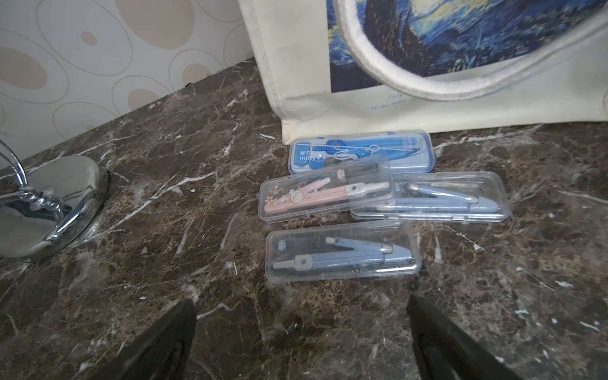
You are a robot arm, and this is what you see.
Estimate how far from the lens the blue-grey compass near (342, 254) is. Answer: 7.8 inches.
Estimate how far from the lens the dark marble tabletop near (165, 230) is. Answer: 10.1 inches.
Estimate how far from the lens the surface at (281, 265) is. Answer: 8.0 inches.
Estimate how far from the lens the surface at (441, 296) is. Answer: 7.1 inches.
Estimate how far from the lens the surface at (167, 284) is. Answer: 8.9 inches.
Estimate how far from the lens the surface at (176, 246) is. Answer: 9.6 inches.
